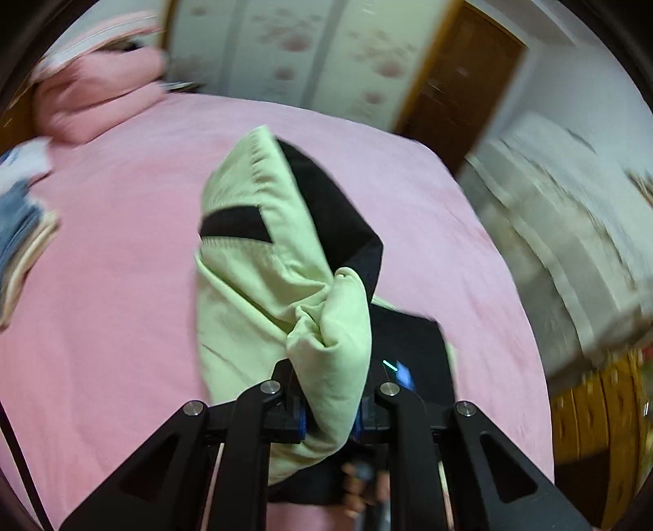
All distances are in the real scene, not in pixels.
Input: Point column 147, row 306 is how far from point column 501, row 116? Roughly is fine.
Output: 322 centimeters
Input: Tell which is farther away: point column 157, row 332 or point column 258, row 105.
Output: point column 258, row 105
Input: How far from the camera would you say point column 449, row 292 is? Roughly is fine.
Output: 49 centimeters
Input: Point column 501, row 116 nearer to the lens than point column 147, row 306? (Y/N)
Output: N
